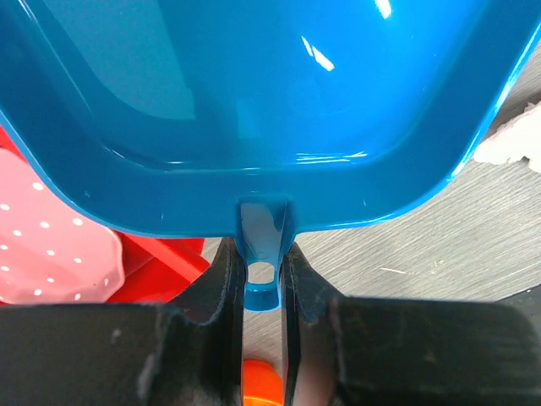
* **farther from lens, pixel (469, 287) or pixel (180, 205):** Pixel (469, 287).
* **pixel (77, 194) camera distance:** 9.5 cm.
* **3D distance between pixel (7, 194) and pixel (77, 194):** 24.2 cm.
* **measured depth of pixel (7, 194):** 27.3 cm.
